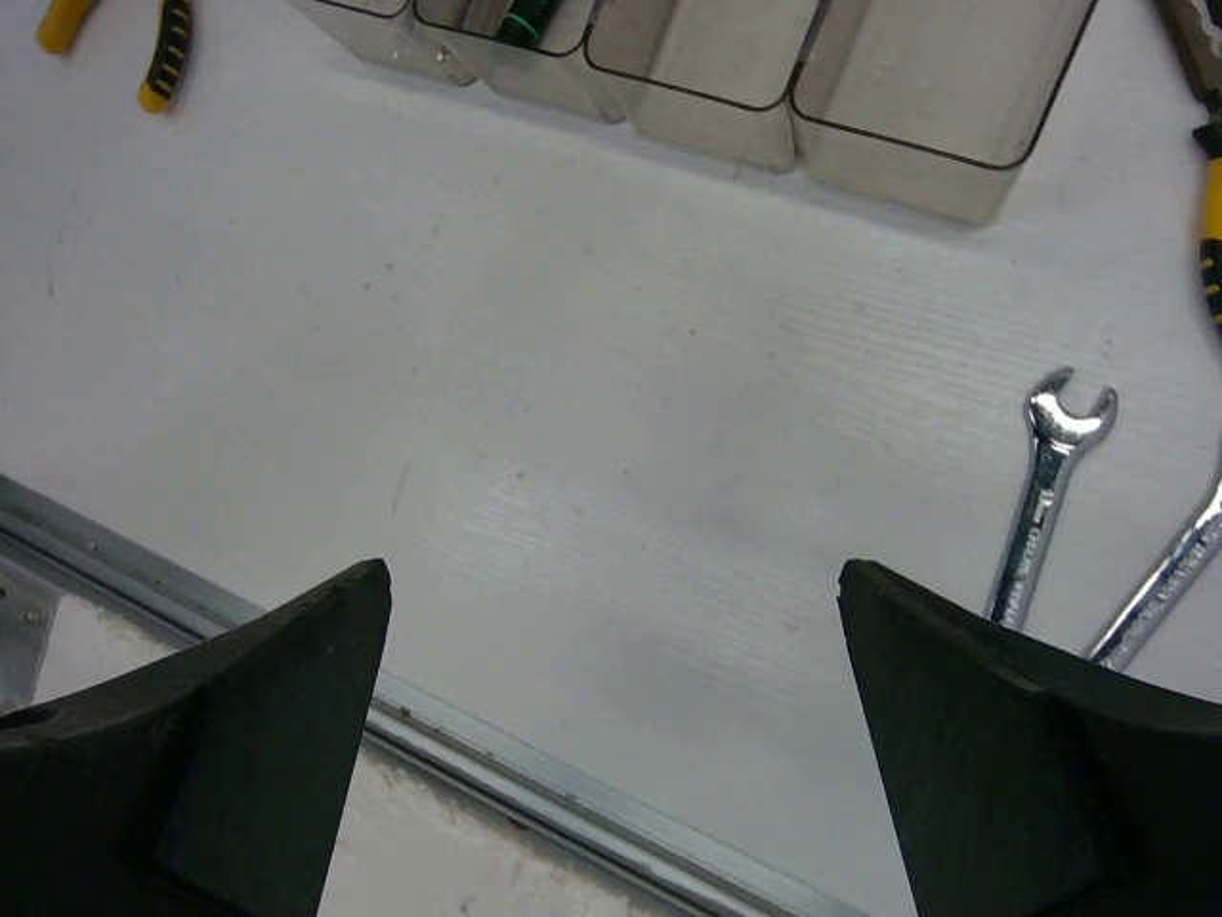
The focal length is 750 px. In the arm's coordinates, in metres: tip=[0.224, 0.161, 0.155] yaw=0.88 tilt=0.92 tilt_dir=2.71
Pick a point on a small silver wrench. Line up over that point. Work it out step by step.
Small silver wrench: at (1194, 549)
Where the gripper would land: (745, 534)
Offset right in the image: about 0.158 m
Offset up in the image: about -0.004 m
Image right, in the arm's axes = (cos(yaw), sin(yaw)) = (cos(0.88), sin(0.88)) = (0.637, 0.771)
Image up, in the arm's axes = (-sin(yaw), cos(yaw)) = (-0.771, 0.637)
Move = offset right * image right + offset up * image up = 0.158 * (0.637, 0.771) + (-0.004) * (-0.771, 0.637) = (0.104, 0.119) m
New position = tip + move = (0.224, 0.161) + (0.104, 0.119) = (0.328, 0.280) m
Distance to move = sqrt(0.104^2 + 0.119^2) = 0.158 m
Lined up already (within 0.02 m)? 0.158 >= 0.02, so no
